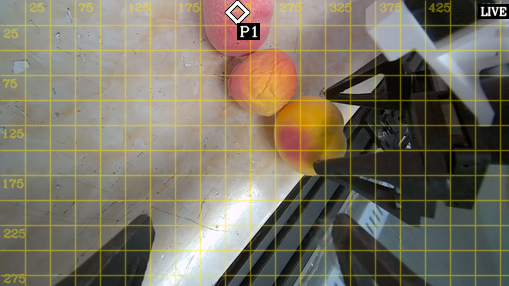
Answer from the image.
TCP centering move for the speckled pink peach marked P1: Left by 0.3 centimetres and up by 8.8 centimetres
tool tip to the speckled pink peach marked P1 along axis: 14.9 centimetres
